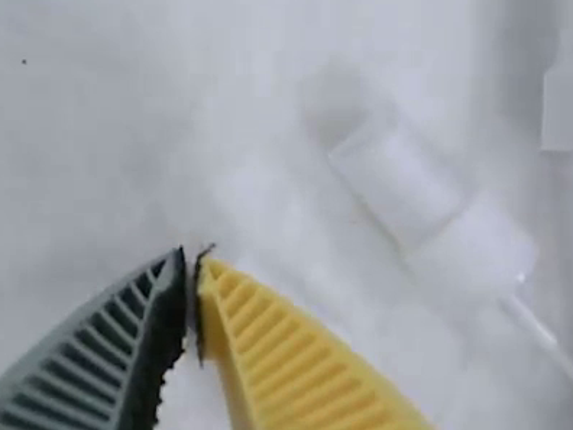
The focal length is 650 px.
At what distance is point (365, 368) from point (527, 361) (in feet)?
0.200

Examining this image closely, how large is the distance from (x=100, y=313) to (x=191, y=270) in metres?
0.034

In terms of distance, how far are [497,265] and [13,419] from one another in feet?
0.320

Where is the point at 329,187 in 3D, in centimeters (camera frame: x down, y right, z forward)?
(-0.6, 0.9, 14.0)

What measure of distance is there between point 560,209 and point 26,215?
0.372 ft

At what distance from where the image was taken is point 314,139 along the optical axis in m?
0.139

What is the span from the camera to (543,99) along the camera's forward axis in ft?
0.467

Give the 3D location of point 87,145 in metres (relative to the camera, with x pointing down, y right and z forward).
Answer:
(-0.015, -0.042, 0.135)

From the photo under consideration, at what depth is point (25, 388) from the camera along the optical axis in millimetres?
92

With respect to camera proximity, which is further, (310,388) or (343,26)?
(343,26)

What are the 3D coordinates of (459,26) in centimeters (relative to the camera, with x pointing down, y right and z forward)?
(-4.0, 3.6, 13.9)

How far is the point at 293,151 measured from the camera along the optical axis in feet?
0.455

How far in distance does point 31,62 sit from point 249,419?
86 millimetres

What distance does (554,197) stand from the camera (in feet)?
0.473

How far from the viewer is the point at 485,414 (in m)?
0.149

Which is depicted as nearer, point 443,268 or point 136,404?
point 136,404

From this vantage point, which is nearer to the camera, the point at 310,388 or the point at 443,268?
the point at 310,388

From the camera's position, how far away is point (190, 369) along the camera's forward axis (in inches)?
5.40

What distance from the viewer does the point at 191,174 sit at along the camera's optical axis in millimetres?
137

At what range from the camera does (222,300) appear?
115 millimetres
